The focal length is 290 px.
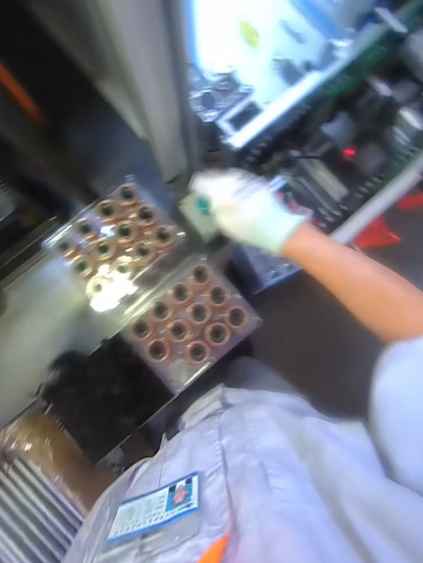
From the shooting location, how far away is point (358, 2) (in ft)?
2.11

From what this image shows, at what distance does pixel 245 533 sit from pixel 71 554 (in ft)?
0.75

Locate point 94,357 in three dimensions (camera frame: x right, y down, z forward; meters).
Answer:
(-0.218, 0.143, 0.546)

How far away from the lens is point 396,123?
2.057ft

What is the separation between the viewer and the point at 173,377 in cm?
49.0

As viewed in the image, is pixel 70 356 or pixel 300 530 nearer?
pixel 300 530

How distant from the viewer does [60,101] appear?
781mm

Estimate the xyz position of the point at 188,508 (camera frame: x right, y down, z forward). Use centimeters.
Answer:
(-2.2, 21.2, 27.2)

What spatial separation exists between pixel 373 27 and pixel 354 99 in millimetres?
125

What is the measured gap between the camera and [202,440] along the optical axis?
38.7 cm

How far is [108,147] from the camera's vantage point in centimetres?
62.7

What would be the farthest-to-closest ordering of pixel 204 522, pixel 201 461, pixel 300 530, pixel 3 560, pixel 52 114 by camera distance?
pixel 52 114
pixel 3 560
pixel 201 461
pixel 204 522
pixel 300 530

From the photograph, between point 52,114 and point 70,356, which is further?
point 52,114

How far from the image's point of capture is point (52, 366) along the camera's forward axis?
53.1 cm

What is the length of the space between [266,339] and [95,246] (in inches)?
30.64

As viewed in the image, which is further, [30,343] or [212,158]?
[212,158]

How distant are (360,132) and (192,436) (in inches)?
29.02

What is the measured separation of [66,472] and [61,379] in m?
0.16

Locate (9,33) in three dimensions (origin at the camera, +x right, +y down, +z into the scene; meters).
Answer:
(-0.431, -0.530, 0.624)

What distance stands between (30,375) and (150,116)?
20.99 inches

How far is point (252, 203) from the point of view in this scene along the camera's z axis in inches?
14.82

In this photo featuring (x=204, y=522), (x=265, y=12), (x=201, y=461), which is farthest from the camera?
(x=265, y=12)

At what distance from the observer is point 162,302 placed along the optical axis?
0.50 metres
